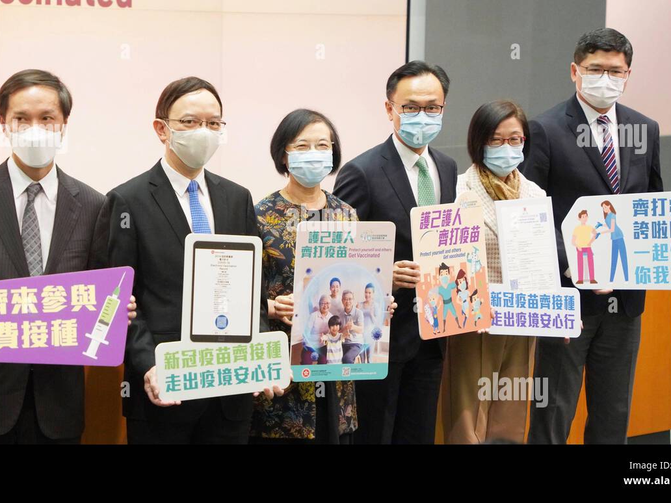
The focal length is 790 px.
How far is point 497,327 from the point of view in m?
3.18

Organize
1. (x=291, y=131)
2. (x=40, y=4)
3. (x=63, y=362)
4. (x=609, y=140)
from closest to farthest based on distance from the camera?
1. (x=63, y=362)
2. (x=291, y=131)
3. (x=609, y=140)
4. (x=40, y=4)

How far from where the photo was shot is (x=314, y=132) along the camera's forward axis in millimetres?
2937

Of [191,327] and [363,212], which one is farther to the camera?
[363,212]

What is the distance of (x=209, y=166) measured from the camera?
639 centimetres

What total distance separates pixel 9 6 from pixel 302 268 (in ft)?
13.7

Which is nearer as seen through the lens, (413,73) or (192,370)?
(192,370)

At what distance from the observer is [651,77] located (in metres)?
8.10

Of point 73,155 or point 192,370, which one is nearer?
point 192,370

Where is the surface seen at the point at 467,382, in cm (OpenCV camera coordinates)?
(55, 54, 331)

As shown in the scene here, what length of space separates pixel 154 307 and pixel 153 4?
13.2 ft

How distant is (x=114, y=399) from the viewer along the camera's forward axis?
9.76 feet

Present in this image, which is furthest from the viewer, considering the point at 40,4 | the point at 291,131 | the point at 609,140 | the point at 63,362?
the point at 40,4

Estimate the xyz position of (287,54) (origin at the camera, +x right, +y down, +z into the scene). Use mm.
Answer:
(-386, -1571, 6322)

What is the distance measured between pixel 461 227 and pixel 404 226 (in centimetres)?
22

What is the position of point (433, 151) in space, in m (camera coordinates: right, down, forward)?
(0.41, -0.42, 3.33)

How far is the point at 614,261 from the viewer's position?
3352 mm

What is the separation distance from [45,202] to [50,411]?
672 millimetres

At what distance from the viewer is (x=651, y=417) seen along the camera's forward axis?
4.77 meters

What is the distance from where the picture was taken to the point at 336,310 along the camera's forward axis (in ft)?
9.24

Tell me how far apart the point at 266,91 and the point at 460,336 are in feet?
11.7

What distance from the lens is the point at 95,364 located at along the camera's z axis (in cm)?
246

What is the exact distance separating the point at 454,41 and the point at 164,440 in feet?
16.3
